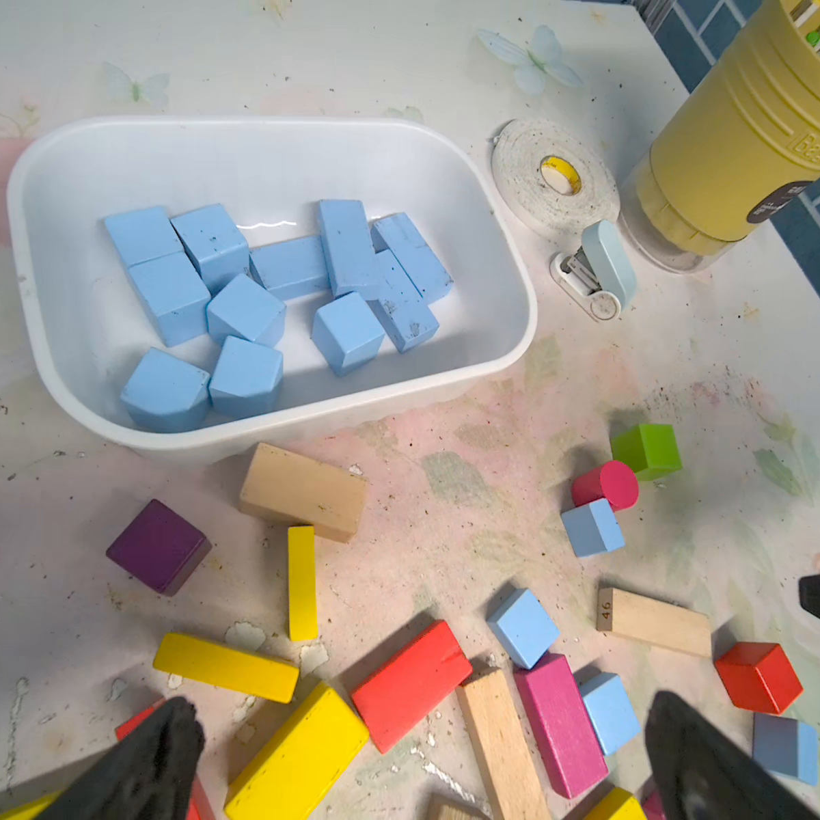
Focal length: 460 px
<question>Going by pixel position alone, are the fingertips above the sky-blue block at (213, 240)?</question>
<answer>No</answer>
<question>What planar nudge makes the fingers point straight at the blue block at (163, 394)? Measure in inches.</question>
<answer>Left 4.9 inches, up 0.2 inches</answer>
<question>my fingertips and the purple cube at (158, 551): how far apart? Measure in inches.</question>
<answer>6.2 inches</answer>
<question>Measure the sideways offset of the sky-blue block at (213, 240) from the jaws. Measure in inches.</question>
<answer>Left 4.5 inches</answer>
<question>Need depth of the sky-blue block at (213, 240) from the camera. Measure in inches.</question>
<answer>10.0 inches</answer>
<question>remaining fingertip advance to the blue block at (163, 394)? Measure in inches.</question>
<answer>5.8 inches</answer>
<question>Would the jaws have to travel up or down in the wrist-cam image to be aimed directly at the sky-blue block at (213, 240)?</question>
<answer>Up</answer>
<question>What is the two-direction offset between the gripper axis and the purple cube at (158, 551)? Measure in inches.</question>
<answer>Left 4.5 inches, down 1.8 inches</answer>
